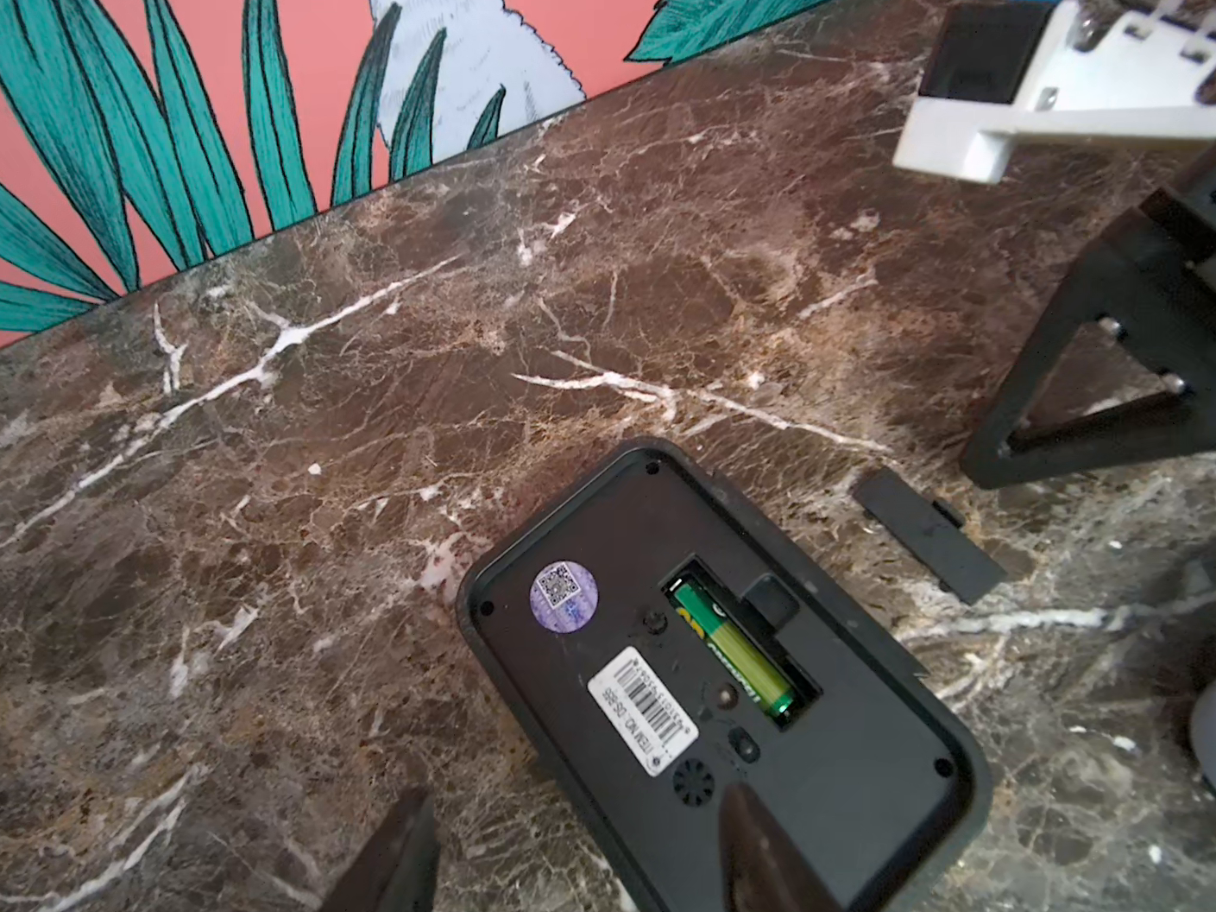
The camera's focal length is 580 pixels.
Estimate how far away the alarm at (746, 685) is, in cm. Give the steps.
Physical size ≈ 10.3 cm
Edge pixels: (573, 807), (860, 607)
Size in pixels = √((860 - 573)² + (807 - 607)²) = 350 px
Depth = focal length × physical size / size in pixels = 580 × 10.3 / 350 = 17.1 cm
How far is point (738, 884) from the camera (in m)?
0.085
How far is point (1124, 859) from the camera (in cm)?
17.6
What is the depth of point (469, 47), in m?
0.361
